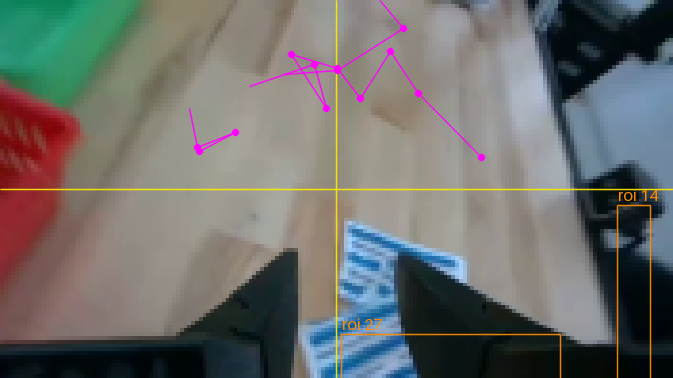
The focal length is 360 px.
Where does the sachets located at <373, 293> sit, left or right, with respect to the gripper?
right
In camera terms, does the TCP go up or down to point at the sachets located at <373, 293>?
down
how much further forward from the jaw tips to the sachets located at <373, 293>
around 3.4 inches
